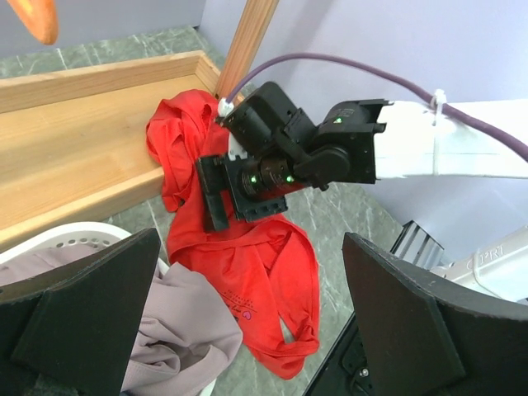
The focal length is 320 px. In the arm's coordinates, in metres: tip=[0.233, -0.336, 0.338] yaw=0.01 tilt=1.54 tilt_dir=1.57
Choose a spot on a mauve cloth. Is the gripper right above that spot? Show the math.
Mauve cloth: at (190, 334)
Where the gripper would land: (175, 334)
Error right in the picture: about 0.013 m
Error up in the picture: about 0.003 m
Picture right, in the arm's axes = (cos(yaw), sin(yaw)) = (cos(0.01), sin(0.01)) = (1.000, 0.010)
Picture up, in the arm's axes = (-sin(yaw), cos(yaw)) = (-0.010, 1.000)
Move = error right * picture right + error up * picture up = 0.013 * (1.000, 0.010) + 0.003 * (-0.010, 1.000) = (0.013, 0.003) m
Goal = tip + move = (0.233, -0.336) + (0.013, 0.003) = (0.246, -0.333) m
Length of the move = sqrt(0.013^2 + 0.003^2) = 0.013 m
Lined up (within 0.02 m)? 0.013 < 0.02, so yes
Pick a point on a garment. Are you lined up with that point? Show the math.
Garment: at (259, 263)
Where the gripper would land: (175, 334)
Error right in the picture: about 0.122 m
Error up in the picture: about 0.146 m
Picture right, in the arm's axes = (cos(yaw), sin(yaw)) = (cos(0.01), sin(0.01)) = (1.000, 0.010)
Picture up, in the arm's axes = (-sin(yaw), cos(yaw)) = (-0.010, 1.000)
Move = error right * picture right + error up * picture up = 0.122 * (1.000, 0.010) + 0.146 * (-0.010, 1.000) = (0.121, 0.147) m
Goal = tip + move = (0.233, -0.336) + (0.121, 0.147) = (0.354, -0.189) m
Length of the move = sqrt(0.121^2 + 0.147^2) = 0.190 m
Lined up (within 0.02 m)? 0.190 >= 0.02, so no
